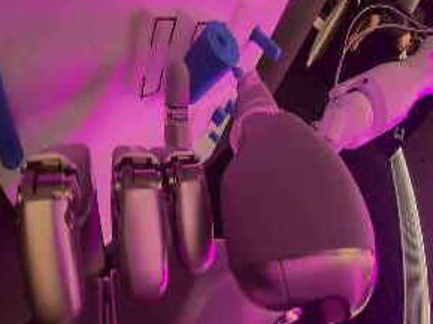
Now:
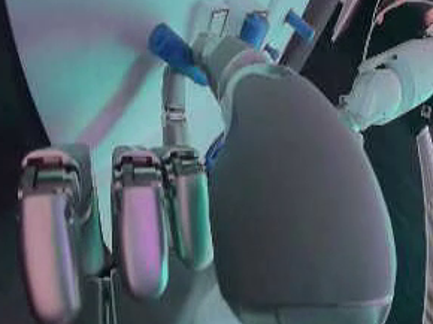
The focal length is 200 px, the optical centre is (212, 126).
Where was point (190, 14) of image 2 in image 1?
[134, 22]
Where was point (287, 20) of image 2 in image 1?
[252, 38]
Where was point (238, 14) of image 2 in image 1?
[188, 24]
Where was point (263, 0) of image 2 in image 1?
[223, 14]
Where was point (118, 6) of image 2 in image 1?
[49, 8]
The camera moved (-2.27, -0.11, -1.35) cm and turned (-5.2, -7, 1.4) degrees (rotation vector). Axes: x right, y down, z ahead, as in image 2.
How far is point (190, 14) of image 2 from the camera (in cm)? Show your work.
In image 1: (134, 22)
Lens distortion: too large to triangulate
Depth ≈ 13.2 cm
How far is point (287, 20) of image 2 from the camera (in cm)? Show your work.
In image 1: (252, 38)
Lens distortion: too large to triangulate
Depth ≈ 24.6 cm
